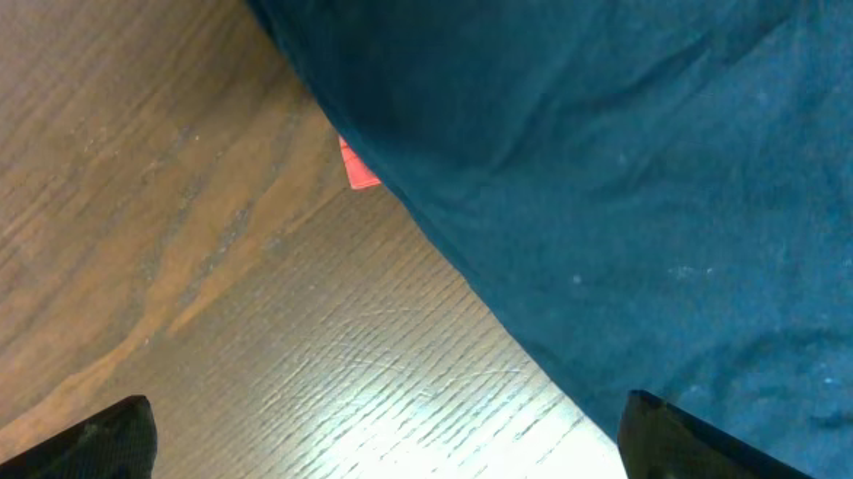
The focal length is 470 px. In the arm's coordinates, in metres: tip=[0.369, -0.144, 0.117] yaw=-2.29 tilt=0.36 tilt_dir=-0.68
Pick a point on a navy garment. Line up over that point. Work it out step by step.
Navy garment: pixel (606, 139)
Going straight down, the gripper lands at: (388, 316)
Offset right in the picture ≈ 0.093 m
Offset up in the picture ≈ 0.079 m
Picture right, in the arm's axes = (cos(yaw), sin(yaw)) = (cos(-2.29), sin(-2.29)) = (-0.659, -0.752)
Picture up, in the arm's axes = (-sin(yaw), cos(yaw)) = (0.752, -0.659)
Move = offset right × picture right + offset up × picture up = 0.093 × (-0.659, -0.752) + 0.079 × (0.752, -0.659) = (-0.002, -0.122) m
Target = tip + move = (0.369, -0.144) + (-0.002, -0.122) = (0.367, -0.266) m
Distance to move = √((-0.002)² + (-0.122)²) = 0.122 m
Lined up before the move (within 0.02 m)? 0.122 ≥ 0.02, so no
